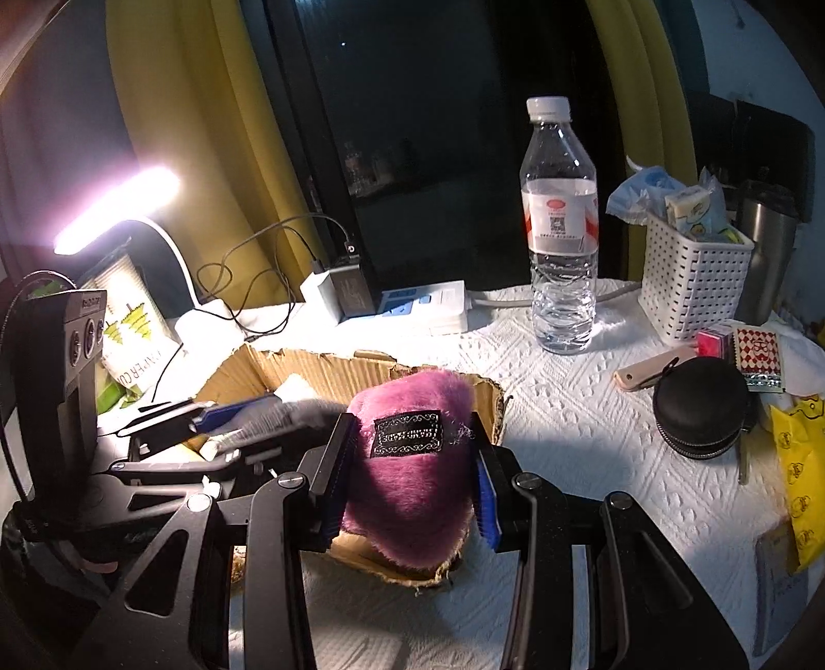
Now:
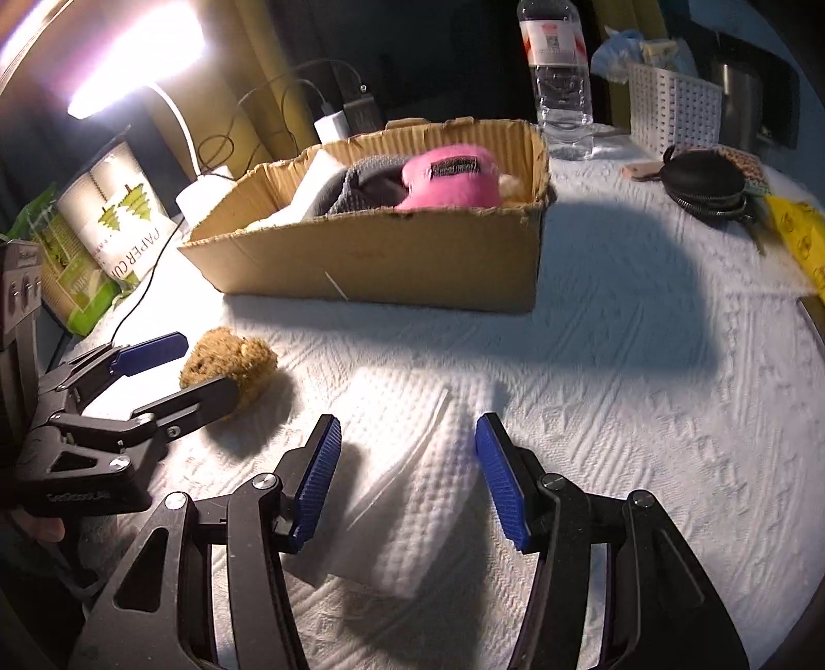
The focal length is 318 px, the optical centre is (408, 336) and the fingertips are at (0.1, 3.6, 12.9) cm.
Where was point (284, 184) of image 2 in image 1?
[269, 370]
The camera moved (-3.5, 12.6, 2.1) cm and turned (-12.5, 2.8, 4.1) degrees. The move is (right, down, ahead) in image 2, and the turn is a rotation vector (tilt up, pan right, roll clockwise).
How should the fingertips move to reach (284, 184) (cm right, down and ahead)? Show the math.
Same point in image 1: (269, 370)
Lens distortion: too large to triangulate
Depth ≈ 26.9 cm
Right of the camera ≈ -12.2 cm
Down from the camera ≈ -15.0 cm
Offset = (right, down, depth) − fingertips = (-12.2, -15.0, 26.9) − (0.1, 3.6, 12.9) = (-12.3, -18.6, 14.0) cm
Between the fingers? no
